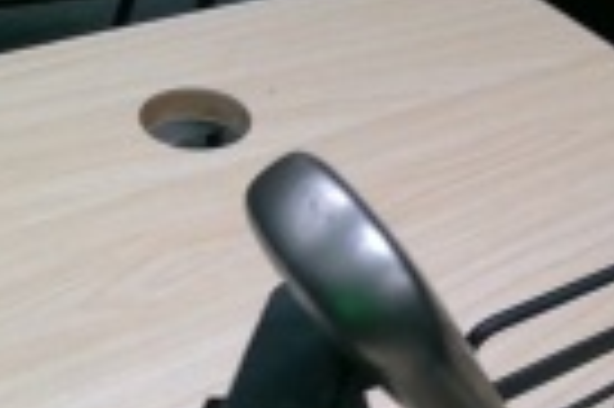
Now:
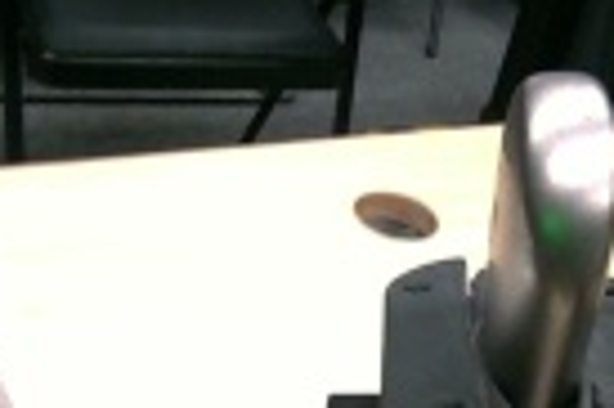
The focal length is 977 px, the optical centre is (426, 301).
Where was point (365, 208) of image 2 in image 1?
[158, 113]
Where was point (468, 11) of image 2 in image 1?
out of view
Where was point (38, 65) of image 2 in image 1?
out of view
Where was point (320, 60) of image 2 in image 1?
out of view
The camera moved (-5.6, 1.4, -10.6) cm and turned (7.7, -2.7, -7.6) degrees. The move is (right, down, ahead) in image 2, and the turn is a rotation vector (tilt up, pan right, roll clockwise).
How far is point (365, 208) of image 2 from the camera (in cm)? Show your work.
Same point in image 1: (158, 113)
Lens distortion: small
With the camera's turn undone = (158, 113) rotated by (-7.7, 2.7, 7.6) degrees = (229, 218)
Shift in x = 229 − 365 = -136 px
Pixels from centre = 229 − 426 = -197 px
Depth = (focal length × move right − pixels from centre × move ahead) ÷ shift = (977 × (-5.6) − (-197) × (-10.6)) ÷ (-136) = (-5471.2 − 2088.2) ÷ (-136) = -7559.4 ÷ (-136) = 55.6 cm
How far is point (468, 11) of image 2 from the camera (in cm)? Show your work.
Same point in image 1: out of view, so can't triangulate
Depth by eye ≈ 262.8 cm
